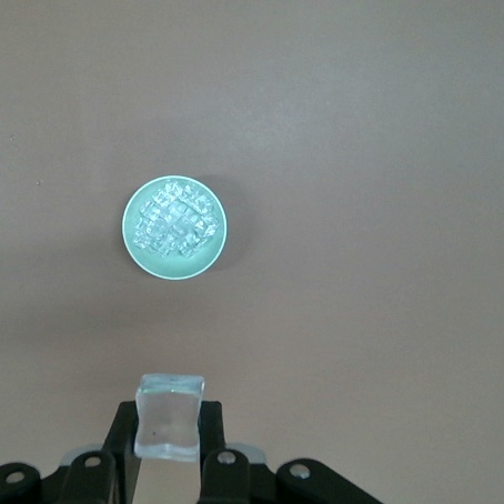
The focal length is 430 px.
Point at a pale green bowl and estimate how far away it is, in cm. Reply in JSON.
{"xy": [174, 266], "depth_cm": 57.7}
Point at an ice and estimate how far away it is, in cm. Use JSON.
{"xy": [169, 399], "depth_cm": 15.4}
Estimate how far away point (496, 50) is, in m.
0.536
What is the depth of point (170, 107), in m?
0.563
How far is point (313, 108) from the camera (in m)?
0.558
